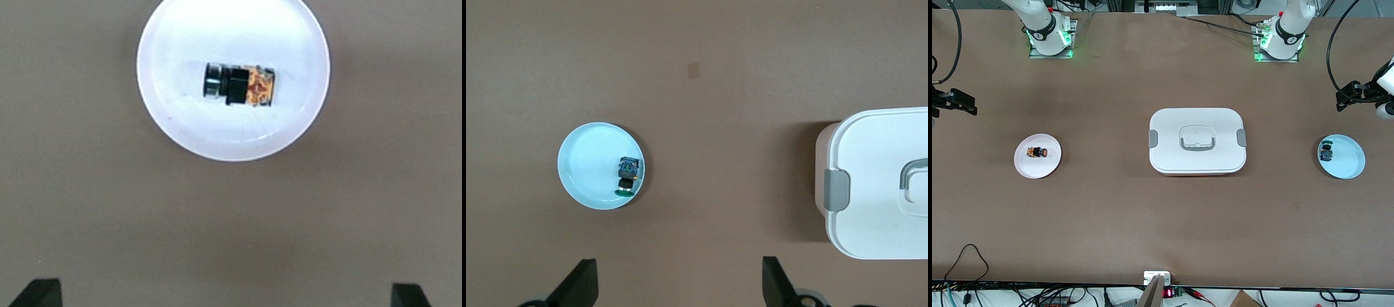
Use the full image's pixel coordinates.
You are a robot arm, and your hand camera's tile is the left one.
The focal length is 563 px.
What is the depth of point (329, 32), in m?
0.550
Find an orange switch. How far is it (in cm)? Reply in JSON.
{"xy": [238, 84], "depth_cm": 53.1}
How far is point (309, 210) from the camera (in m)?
0.593
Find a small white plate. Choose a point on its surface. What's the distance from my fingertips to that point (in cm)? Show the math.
Where the fingertips would meet: pixel (231, 297), depth ~ 16.4 cm
Small white plate: pixel (180, 119), depth ~ 56.3 cm
Ahead = object depth - fingertip depth = 56.3 - 16.4 = 39.9 cm
Right of the fingertips ~ -7.7 cm
Down from the fingertips ~ -3.4 cm
Distance = sqrt(ahead**2 + right**2 + down**2) = sqrt(39.9**2 + (-7.7)**2 + (-3.4)**2) = 40.8 cm
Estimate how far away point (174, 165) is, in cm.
58.1
